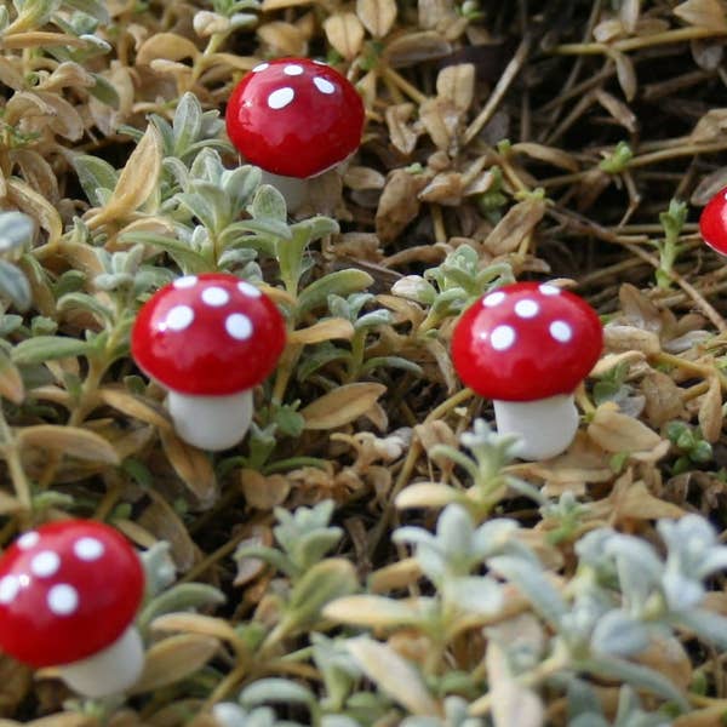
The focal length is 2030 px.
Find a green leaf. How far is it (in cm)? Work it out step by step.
Location: (181, 601)
Edges: (139, 613), (219, 590)
Size in the image = sqrt((219 - 139)^2 + (613 - 590)^2) = 83 px
Physical size ≈ 1.0 cm
Depth = focal length * physical size / size in the image = 2030 * 1.0 / 83 = 24.5 cm
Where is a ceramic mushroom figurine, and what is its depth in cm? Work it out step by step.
Location: (530, 360)
Edges: (516, 282), (545, 458)
Size in the image = sqrt((545 - 516)^2 + (458 - 282)^2) = 178 px
Physical size ≈ 2.3 cm
Depth = focal length * physical size / size in the image = 2030 * 2.3 / 178 = 26.2 cm
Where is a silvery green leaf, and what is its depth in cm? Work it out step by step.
Location: (633, 676)
Edges: (577, 660), (688, 704)
Size in the image = sqrt((688 - 577)^2 + (704 - 660)^2) = 119 px
Physical size ≈ 1.4 cm
Depth = focal length * physical size / size in the image = 2030 * 1.4 / 119 = 23.9 cm
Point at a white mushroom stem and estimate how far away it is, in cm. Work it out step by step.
Location: (211, 418)
Edges: (172, 417), (251, 419)
Size in the image = sqrt((251 - 172)^2 + (419 - 417)^2) = 79 px
Physical size ≈ 1.0 cm
Depth = focal length * physical size / size in the image = 2030 * 1.0 / 79 = 25.7 cm
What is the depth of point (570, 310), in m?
0.263
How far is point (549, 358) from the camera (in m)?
0.260
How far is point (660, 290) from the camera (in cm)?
32.0
